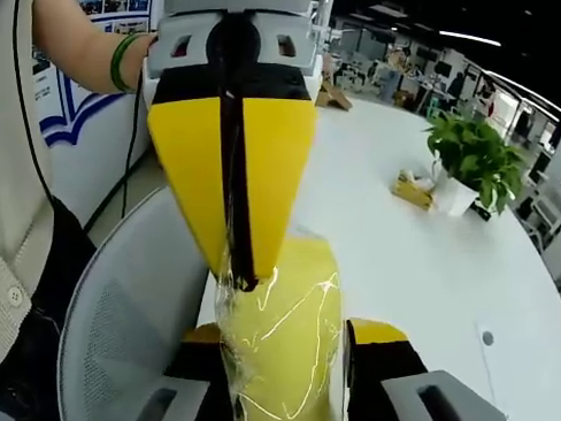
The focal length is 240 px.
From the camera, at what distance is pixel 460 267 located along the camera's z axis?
49.0 cm

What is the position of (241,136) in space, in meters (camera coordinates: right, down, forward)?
(-0.011, -0.021, 0.067)

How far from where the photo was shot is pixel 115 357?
229 mm

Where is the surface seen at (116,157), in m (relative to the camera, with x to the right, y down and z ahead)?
(-1.359, -0.444, 1.642)

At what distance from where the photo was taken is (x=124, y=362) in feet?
0.790

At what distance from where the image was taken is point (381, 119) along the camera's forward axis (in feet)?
4.308

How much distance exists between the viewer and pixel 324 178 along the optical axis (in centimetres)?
71.0

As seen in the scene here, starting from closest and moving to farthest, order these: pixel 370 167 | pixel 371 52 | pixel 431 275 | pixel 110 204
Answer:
pixel 431 275
pixel 370 167
pixel 110 204
pixel 371 52

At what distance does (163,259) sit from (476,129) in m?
0.800

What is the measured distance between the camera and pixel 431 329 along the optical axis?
367 mm

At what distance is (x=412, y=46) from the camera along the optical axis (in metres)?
4.179

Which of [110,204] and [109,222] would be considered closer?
[109,222]

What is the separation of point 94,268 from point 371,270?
492mm

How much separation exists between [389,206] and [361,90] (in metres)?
5.486

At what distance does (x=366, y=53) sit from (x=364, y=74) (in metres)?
0.584

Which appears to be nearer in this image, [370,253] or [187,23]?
[187,23]

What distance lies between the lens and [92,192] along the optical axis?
1.403 m

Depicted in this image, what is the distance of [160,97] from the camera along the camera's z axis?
0.215 feet

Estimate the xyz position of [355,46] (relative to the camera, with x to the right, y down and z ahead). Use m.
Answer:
(1.747, -3.984, 4.688)

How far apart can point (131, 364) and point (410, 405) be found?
370 mm

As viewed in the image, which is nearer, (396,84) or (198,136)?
(198,136)

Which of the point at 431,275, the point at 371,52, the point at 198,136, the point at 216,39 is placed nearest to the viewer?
the point at 198,136

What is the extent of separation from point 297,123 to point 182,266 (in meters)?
0.398
